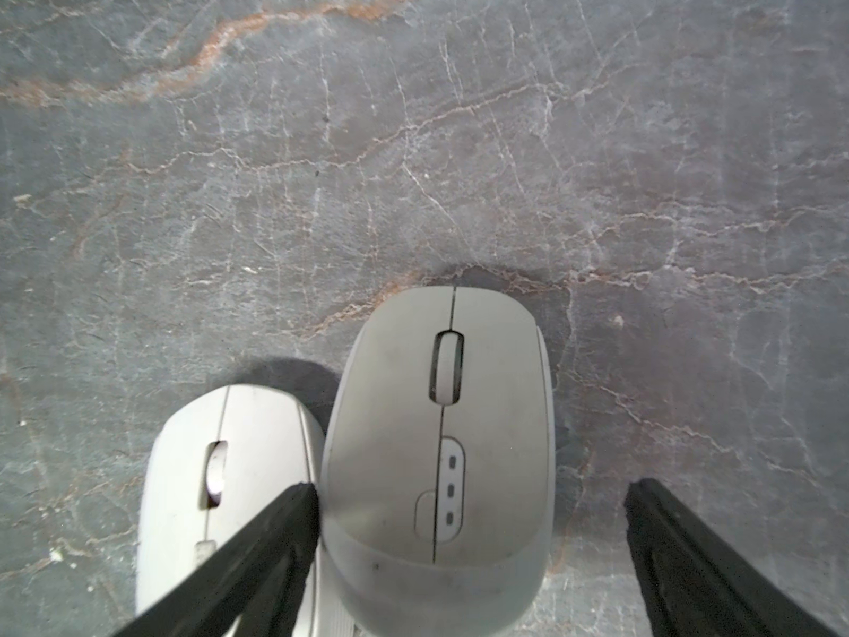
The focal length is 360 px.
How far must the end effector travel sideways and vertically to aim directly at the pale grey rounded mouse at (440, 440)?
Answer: 9 mm to the left; 19 mm up
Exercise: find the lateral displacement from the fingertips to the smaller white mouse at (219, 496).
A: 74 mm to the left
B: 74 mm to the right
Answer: A: 74 mm to the left
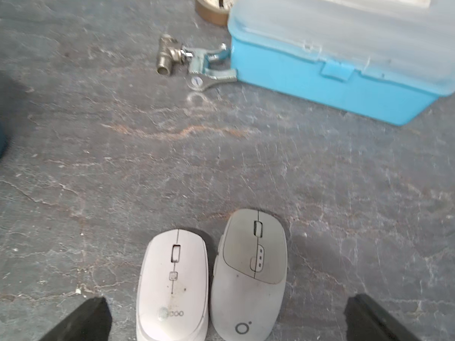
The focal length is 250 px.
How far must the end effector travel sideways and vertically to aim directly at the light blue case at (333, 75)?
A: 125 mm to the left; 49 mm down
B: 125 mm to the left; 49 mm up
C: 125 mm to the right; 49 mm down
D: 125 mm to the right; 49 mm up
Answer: D: 125 mm to the right; 49 mm up
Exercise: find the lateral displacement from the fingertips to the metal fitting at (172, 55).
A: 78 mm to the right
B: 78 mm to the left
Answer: B: 78 mm to the left
